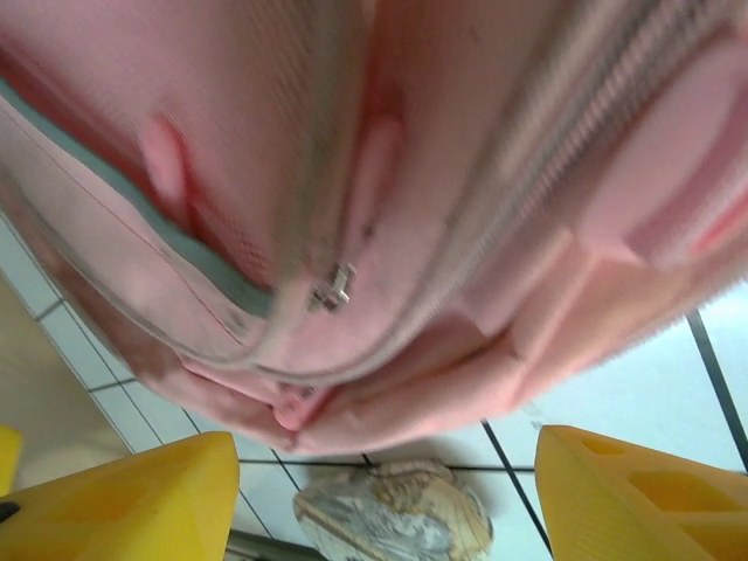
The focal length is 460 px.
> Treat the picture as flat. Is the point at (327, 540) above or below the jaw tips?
below
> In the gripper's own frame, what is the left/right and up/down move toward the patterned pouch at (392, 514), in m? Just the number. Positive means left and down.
-0.008, 0.152
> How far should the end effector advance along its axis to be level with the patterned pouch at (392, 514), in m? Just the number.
0.101
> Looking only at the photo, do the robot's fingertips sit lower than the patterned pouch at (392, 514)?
no
